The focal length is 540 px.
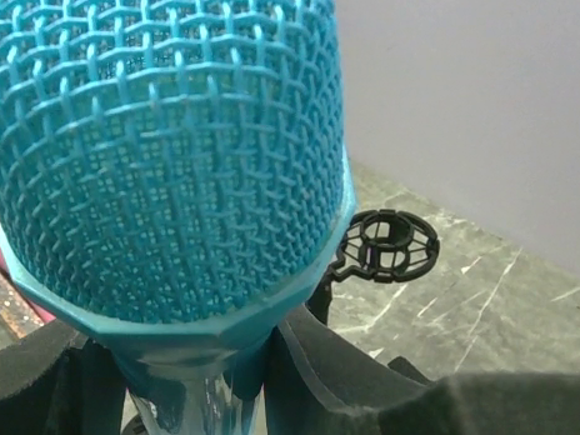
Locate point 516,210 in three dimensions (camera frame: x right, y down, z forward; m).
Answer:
(0.309, -0.010, 0.797)

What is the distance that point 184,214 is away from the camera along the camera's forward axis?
6.3cm

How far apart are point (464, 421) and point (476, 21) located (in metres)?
0.75

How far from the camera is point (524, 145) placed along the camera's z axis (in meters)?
0.74

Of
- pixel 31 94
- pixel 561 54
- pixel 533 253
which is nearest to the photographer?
pixel 31 94

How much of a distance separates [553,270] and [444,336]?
199 millimetres

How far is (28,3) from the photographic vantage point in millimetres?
57

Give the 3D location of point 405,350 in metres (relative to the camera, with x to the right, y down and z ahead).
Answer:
(0.138, 0.162, 0.686)

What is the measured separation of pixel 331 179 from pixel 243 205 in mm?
17

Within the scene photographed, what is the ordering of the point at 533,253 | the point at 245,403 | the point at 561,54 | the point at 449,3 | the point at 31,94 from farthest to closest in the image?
the point at 533,253 → the point at 449,3 → the point at 561,54 → the point at 245,403 → the point at 31,94

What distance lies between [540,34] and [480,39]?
0.239ft

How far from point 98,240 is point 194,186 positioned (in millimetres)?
14

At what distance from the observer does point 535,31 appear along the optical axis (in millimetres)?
663

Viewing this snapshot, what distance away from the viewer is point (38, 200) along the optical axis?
6.2 cm

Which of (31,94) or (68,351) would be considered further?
(68,351)

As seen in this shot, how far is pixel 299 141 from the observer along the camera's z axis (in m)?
0.07

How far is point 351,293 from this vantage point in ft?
2.46

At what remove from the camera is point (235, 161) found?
62mm

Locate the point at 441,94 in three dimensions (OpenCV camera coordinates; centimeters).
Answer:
(20.8, -17.2, 78.9)

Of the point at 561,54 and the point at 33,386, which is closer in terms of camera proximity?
the point at 33,386

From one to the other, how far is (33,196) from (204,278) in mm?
24

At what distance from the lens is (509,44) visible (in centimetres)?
69.1

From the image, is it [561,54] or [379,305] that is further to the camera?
[379,305]
